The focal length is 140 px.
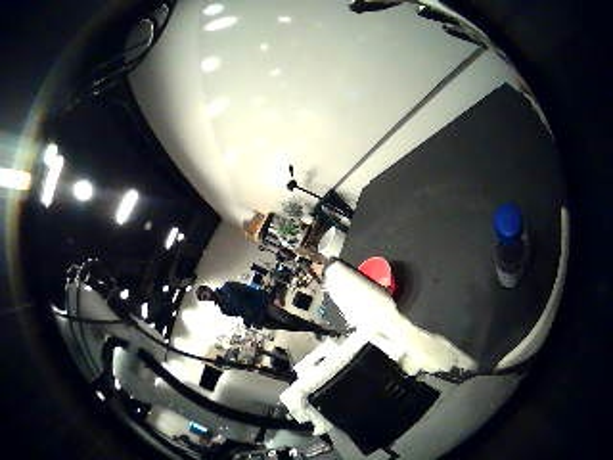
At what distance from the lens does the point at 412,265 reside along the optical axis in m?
0.38

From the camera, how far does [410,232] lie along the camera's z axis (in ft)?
1.47

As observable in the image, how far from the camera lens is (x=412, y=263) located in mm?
381

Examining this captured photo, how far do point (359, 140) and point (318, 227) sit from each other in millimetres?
1083

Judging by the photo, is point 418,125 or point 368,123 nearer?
point 418,125

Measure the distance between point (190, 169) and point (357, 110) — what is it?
316.6cm

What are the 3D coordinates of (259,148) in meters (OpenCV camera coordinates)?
(-0.405, -0.691, 1.191)

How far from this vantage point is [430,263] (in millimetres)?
322

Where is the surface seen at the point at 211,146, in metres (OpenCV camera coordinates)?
(-1.102, -0.942, 1.433)

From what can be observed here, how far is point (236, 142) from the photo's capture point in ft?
4.01

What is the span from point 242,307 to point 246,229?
1.62 metres

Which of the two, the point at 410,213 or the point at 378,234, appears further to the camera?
the point at 378,234

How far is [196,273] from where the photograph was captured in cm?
531.3

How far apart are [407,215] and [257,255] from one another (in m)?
6.29

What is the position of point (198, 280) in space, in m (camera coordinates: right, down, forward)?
(-4.537, 2.281, 5.236)

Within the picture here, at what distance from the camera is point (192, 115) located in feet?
3.38

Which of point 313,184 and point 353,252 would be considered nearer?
point 353,252

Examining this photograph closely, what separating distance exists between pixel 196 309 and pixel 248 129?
21.391 ft

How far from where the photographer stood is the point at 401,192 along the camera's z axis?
0.60m

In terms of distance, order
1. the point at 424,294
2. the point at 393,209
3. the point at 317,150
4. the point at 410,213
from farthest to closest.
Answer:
the point at 317,150 > the point at 393,209 > the point at 410,213 > the point at 424,294

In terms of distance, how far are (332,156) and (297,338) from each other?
2.97 metres

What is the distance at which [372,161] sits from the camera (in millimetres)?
860

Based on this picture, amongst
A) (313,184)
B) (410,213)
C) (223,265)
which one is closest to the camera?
(410,213)
